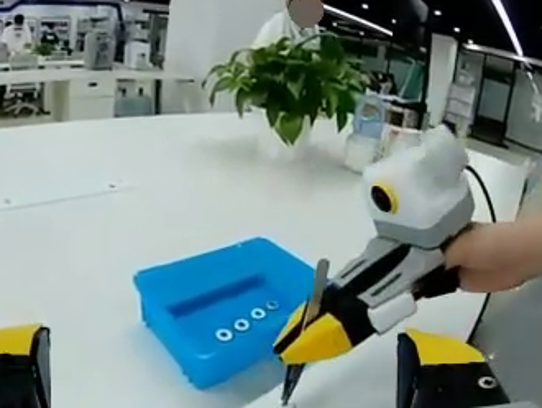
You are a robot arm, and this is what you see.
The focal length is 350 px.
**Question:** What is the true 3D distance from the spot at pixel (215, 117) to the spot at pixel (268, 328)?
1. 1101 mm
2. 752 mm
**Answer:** 1

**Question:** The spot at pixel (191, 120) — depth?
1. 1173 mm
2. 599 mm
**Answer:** 1

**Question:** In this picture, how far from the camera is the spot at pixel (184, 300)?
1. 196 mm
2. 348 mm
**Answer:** 2

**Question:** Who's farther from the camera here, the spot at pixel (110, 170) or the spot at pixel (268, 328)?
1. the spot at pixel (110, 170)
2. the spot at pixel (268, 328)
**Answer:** 1

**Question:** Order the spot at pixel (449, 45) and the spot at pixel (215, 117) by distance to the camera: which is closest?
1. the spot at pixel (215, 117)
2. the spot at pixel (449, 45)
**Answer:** 1

